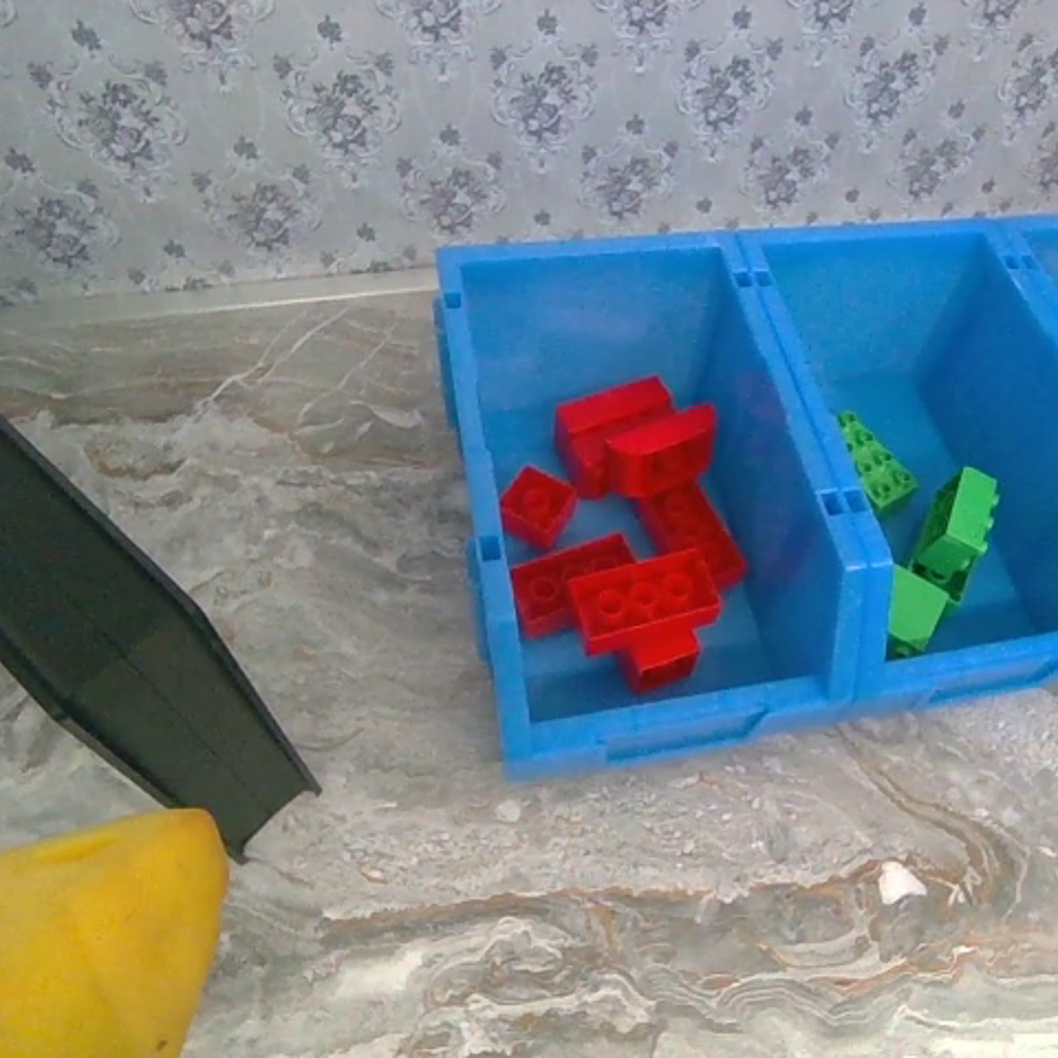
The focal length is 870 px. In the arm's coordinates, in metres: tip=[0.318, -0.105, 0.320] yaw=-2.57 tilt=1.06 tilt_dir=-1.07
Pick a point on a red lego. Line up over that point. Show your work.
Red lego: pixel (541, 505)
Going straight down, the gripper lands at: (559, 1053)
Offset right in the image ≈ -0.024 m
Offset up in the image ≈ 0.246 m
Image right, in the arm's axes = (cos(yaw), sin(yaw)) = (cos(-2.57), sin(-2.57)) = (-0.841, -0.541)
Image up, in the arm's axes = (-sin(yaw), cos(yaw)) = (0.541, -0.841)
Move = offset right * image right + offset up * image up = -0.024 * (-0.841, -0.541) + 0.246 * (0.541, -0.841) = (0.153, -0.194) m
Target = tip + move = (0.318, -0.105) + (0.153, -0.194) = (0.471, -0.299) m
Length of the move = sqrt(0.153^2 + (-0.194)^2) = 0.247 m
Lined up before the move (within 0.02 m)? 0.247 >= 0.02, so no
